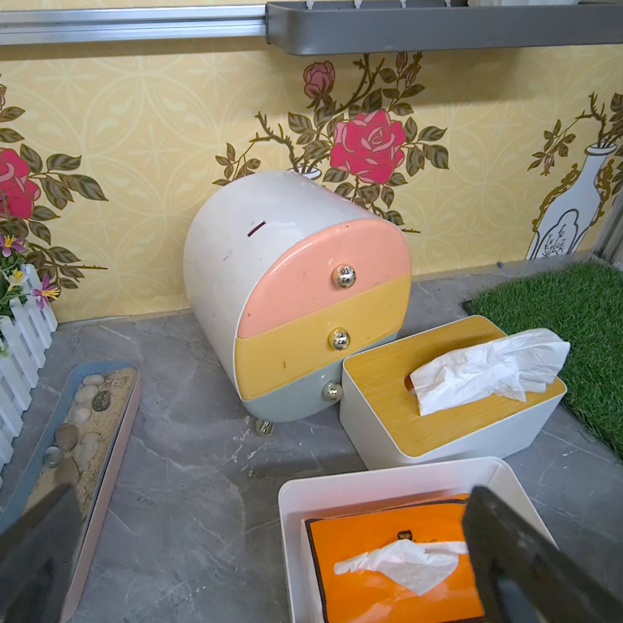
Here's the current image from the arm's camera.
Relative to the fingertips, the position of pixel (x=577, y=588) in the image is lower.
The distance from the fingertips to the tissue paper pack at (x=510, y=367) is 36.3 cm.
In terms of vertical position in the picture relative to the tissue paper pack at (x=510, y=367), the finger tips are further down.
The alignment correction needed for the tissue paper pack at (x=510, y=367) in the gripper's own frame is 23.3 cm to the right and 14.6 cm down.
